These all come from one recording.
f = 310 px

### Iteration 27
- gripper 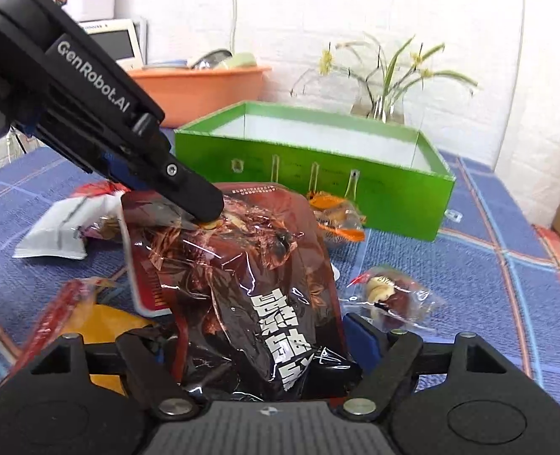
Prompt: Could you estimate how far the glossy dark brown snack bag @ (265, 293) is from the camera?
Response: 5.0 inches.


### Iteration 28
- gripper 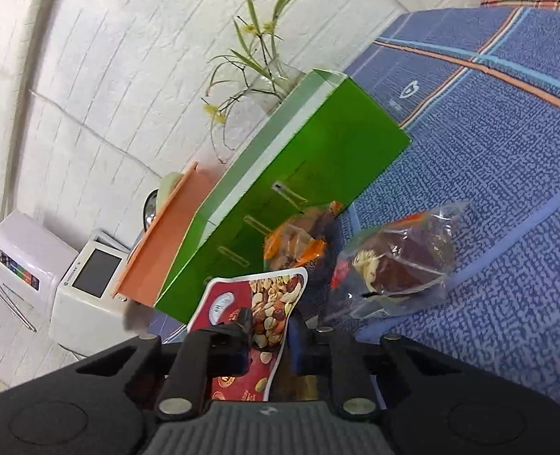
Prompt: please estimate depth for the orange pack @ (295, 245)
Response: 7.1 inches.

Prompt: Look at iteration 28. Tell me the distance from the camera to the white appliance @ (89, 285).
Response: 29.2 inches.


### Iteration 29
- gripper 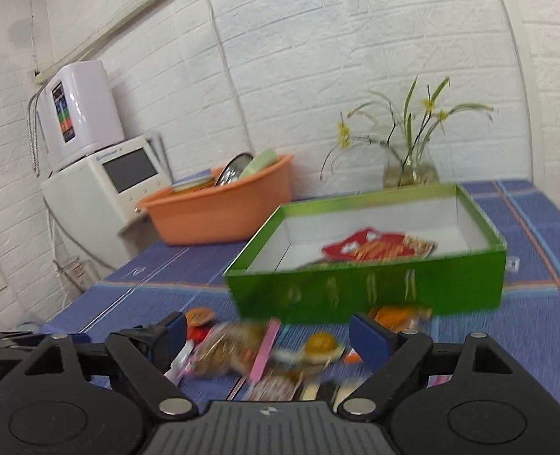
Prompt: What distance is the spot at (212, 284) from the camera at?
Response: 18.0 inches.

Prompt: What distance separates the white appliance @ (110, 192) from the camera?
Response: 28.2 inches.


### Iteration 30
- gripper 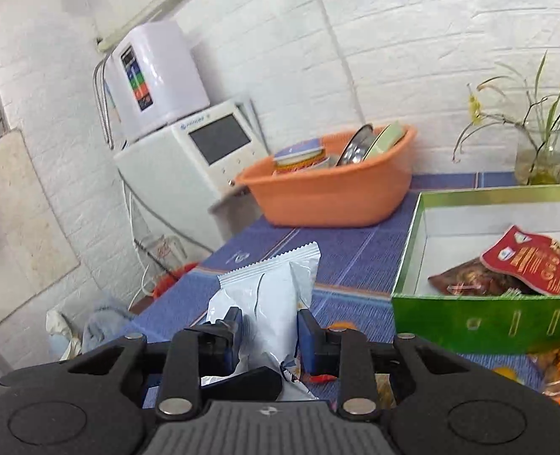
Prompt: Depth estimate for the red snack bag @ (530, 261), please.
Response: 10.0 inches.


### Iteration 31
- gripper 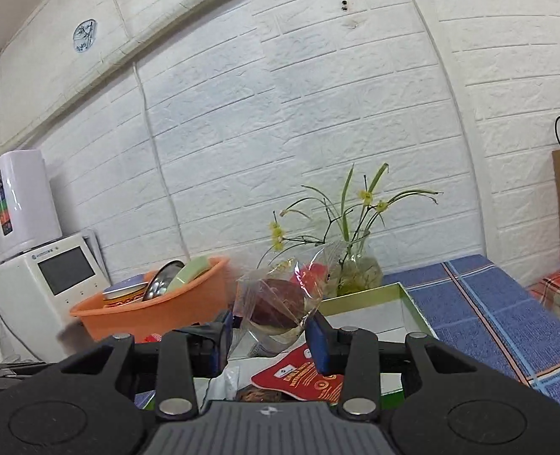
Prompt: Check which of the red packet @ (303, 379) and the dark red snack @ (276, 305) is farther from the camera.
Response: The red packet.


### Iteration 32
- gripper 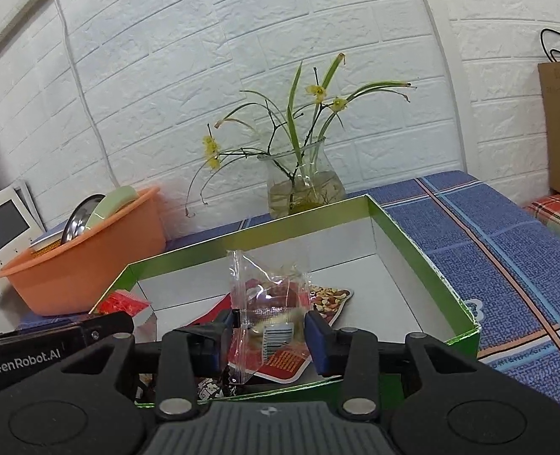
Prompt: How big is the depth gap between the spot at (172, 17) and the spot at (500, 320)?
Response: 10.1 inches.

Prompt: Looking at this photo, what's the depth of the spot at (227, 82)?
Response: 19.1 inches.

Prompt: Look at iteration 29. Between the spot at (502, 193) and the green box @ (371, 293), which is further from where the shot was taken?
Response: The spot at (502, 193).

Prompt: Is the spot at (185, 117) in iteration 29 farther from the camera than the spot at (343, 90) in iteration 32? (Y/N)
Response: Y.

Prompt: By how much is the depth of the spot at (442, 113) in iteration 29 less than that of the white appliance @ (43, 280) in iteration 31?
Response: 5.7 inches.

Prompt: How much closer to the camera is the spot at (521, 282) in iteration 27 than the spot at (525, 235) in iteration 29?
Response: 3.9 inches.

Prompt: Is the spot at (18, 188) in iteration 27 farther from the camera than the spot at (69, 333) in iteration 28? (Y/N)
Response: N.

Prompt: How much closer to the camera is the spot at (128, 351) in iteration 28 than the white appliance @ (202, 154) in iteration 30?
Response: 24.7 inches.

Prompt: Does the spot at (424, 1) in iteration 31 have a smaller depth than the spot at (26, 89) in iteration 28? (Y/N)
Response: Y.

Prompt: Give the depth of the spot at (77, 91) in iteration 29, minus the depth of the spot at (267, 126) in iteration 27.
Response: 7.3 inches.

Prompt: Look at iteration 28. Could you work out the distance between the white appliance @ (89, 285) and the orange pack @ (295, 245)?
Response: 31.0 inches.

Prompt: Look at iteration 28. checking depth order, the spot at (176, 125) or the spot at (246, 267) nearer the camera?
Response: The spot at (246, 267).

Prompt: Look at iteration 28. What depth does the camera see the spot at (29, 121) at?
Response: 25.5 inches.

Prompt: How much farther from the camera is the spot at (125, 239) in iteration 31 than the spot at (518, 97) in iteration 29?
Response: 12.1 inches.

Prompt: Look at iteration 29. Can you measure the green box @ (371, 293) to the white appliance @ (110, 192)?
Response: 27.4 inches.

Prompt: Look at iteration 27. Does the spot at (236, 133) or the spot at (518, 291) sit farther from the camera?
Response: The spot at (236, 133).

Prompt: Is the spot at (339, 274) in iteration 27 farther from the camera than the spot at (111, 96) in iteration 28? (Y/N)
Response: N.

